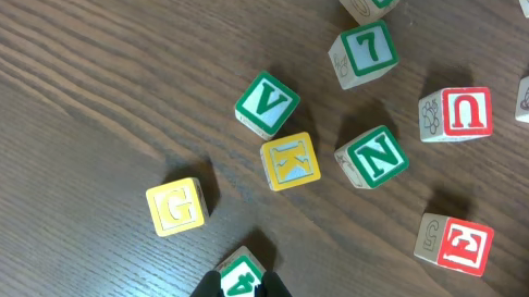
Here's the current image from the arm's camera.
- Answer false or true: the yellow cube at pixel x=292, y=170 is to the right of the wooden block at pixel x=175, y=198.
- True.
- Going by the picture, should the wooden block at pixel x=175, y=198 be shifted left or right to make it more off-centre?
- Left.
